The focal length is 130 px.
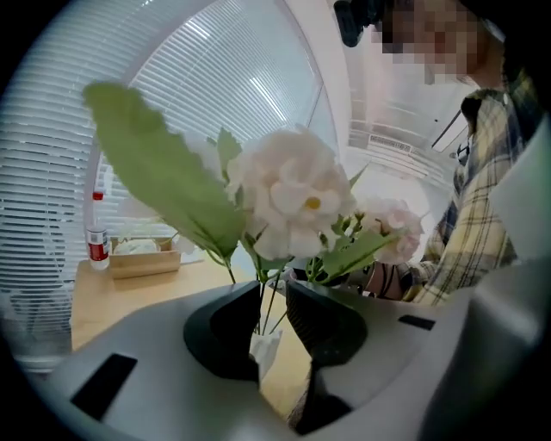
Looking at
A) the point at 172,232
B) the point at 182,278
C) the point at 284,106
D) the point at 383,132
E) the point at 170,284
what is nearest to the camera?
the point at 170,284

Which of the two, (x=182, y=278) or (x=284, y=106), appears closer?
(x=182, y=278)

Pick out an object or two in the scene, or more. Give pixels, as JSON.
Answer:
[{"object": "white tag", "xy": [262, 348]}]

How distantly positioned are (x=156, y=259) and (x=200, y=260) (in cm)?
20.4

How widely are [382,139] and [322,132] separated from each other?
1.865 metres

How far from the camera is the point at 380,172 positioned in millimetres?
2446

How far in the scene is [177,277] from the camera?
0.352 metres

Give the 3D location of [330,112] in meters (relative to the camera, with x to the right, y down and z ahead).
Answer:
(0.666, -1.305, 1.239)

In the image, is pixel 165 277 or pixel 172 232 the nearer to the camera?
pixel 165 277

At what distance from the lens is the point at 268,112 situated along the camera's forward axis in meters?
0.610

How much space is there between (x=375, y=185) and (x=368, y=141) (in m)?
0.989

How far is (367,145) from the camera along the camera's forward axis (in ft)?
7.605

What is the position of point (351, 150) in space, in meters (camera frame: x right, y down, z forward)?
(1.696, -1.544, 2.437)

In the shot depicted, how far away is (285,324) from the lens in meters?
0.327

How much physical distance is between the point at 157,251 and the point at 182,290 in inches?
5.95

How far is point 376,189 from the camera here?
2482 mm

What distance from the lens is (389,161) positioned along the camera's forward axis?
2.045 m

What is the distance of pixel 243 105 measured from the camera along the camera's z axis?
485 millimetres
